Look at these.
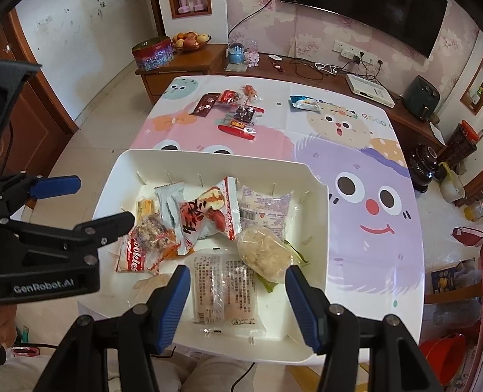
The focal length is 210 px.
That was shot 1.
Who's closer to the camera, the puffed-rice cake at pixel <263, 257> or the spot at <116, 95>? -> The puffed-rice cake at pixel <263, 257>.
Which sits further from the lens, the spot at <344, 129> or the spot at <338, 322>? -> The spot at <344, 129>.
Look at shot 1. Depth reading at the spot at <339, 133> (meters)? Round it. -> 0.42 m.
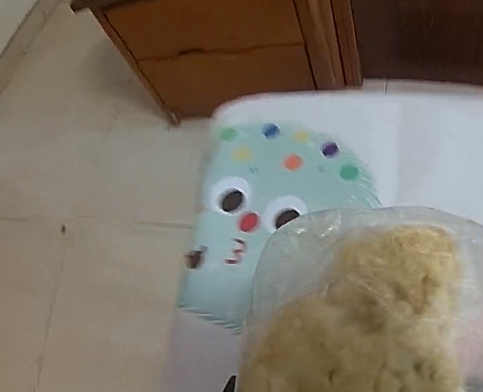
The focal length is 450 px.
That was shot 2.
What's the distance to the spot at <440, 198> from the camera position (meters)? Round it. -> 0.20 m.
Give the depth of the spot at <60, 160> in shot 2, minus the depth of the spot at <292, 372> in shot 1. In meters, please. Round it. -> 0.69 m.
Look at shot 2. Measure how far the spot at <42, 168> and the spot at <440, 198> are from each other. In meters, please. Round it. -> 1.37 m.
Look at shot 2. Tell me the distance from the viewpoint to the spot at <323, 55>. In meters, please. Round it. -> 0.86 m.
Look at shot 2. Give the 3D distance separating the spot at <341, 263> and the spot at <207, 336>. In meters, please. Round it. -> 0.13 m.
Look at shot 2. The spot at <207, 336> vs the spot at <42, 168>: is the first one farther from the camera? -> No.
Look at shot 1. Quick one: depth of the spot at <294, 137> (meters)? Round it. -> 0.41 m.
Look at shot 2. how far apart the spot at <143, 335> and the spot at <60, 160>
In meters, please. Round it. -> 0.67 m.
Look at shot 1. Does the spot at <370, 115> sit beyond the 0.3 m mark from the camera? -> Yes.
